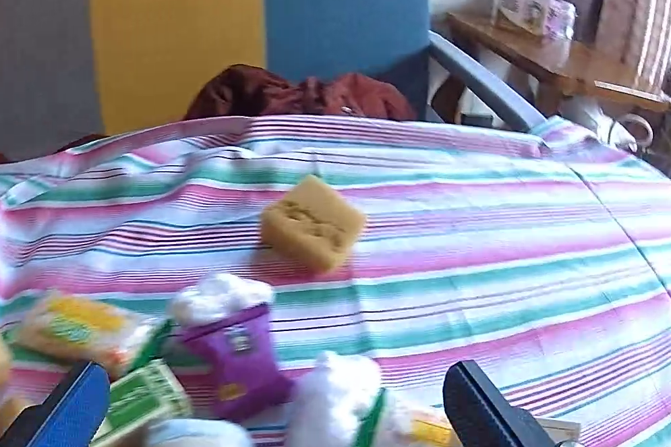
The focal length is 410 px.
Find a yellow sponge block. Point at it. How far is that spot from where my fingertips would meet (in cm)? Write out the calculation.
Where the fingertips would meet: at (278, 353), depth ≈ 12.9 cm
Yellow sponge block: at (311, 223), depth ≈ 31.0 cm
Ahead = object depth - fingertip depth = 31.0 - 12.9 = 18.1 cm
Right of the fingertips ≈ 2.7 cm
Down from the fingertips ≈ -4.9 cm
Total distance = sqrt(ahead^2 + right^2 + down^2) = sqrt(18.1^2 + 2.7^2 + (-4.9)^2) = 18.9 cm
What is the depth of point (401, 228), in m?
0.348
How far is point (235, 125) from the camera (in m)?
0.442
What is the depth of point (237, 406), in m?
0.216
